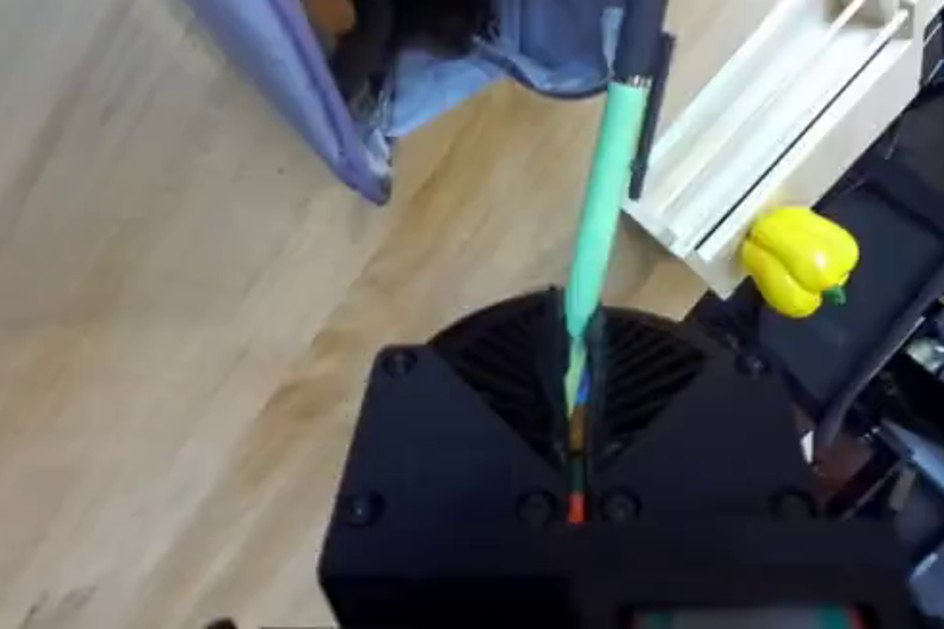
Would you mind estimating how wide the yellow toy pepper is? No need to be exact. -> 61 mm.
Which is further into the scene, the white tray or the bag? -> The white tray.
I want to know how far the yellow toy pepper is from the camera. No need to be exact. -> 385 mm.
